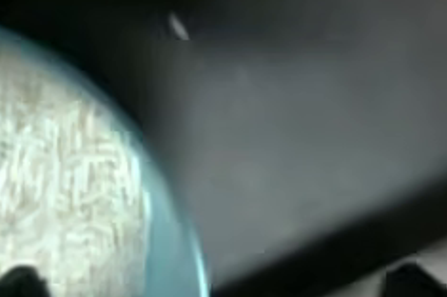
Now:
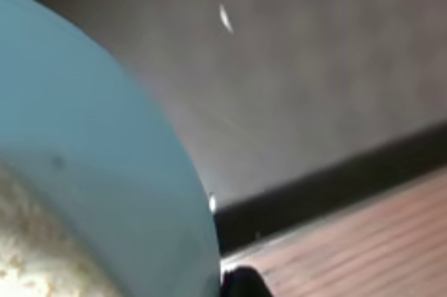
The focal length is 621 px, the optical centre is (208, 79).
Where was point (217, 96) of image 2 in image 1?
[186, 138]
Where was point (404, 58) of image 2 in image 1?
out of view
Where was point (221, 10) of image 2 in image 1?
[170, 18]
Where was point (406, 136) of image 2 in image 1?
out of view
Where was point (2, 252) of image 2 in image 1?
out of view
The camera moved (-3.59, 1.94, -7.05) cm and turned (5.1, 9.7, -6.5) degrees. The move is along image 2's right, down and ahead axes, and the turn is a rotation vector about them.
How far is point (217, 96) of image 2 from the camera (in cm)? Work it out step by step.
Match in image 1: (186, 138)
Lens distortion: small
With the camera's turn undone = (186, 138) rotated by (-5.1, -9.7, 6.5) degrees = (68, 187)
Shift in x = 68 - 217 = -149 px
Pixels from centre = 68 - 208 = -140 px
Depth = (focal length × move right - pixels from centre × move ahead) / shift = (621 × (-3.59) - (-140) × (-7.05)) / (-149) = (-2229.39 - 987) / (-149) = -3216.39 / (-149) = 21.6 cm
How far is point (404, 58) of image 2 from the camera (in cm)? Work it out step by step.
Match in image 1: out of view, so can't triangulate
Estimated depth ≈ 22.8 cm
